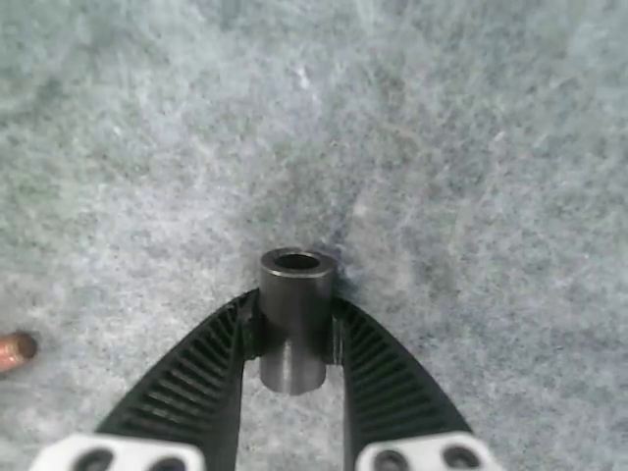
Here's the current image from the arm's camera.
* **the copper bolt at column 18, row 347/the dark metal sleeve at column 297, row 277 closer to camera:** dark metal sleeve
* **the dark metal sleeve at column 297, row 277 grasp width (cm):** 1.7
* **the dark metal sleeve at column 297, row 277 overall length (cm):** 3.7
